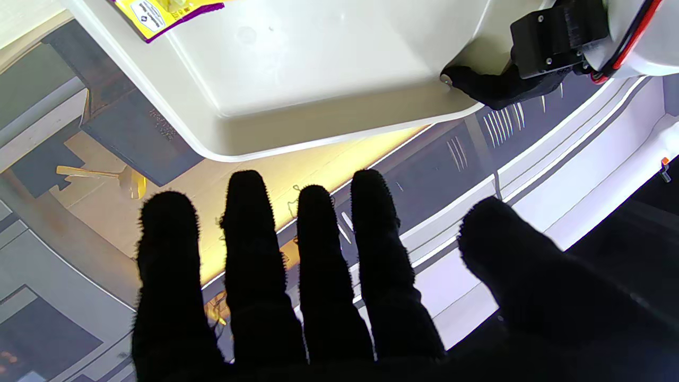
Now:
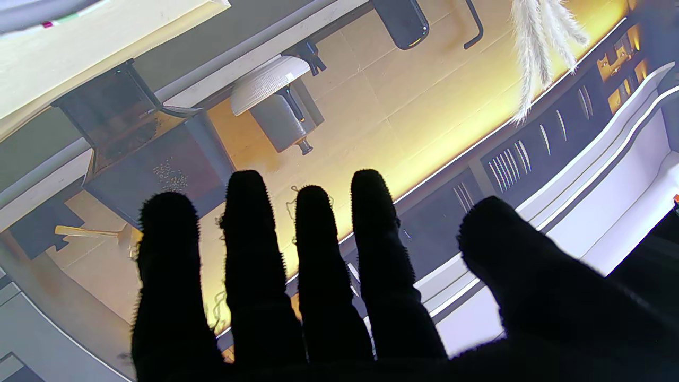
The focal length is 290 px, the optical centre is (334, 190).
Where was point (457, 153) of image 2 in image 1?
hidden
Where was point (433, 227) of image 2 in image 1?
[424, 180]
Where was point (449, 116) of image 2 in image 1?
hidden
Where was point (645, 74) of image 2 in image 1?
hidden
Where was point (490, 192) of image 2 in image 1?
[483, 148]
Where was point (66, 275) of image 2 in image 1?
[71, 213]
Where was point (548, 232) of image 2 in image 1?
[535, 189]
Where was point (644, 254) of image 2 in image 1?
[628, 219]
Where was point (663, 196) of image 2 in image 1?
[651, 157]
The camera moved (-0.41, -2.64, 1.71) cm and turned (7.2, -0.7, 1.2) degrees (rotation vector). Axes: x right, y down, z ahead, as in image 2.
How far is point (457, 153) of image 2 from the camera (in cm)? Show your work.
In image 1: hidden, so can't triangulate
Depth by eye ≈ 62.8 cm
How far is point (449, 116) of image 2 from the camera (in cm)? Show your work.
In image 1: hidden, so can't triangulate
Depth by eye ≈ 60.4 cm
